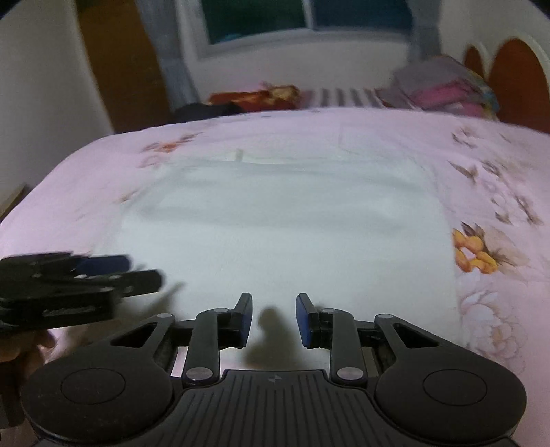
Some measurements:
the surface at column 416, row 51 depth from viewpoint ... 47 in
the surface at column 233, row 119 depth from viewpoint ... 19 in
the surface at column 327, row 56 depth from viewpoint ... 57 in
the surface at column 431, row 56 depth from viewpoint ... 46 in
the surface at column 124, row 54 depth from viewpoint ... 58 in
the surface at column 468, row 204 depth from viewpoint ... 9 in
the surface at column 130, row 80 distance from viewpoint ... 66 in
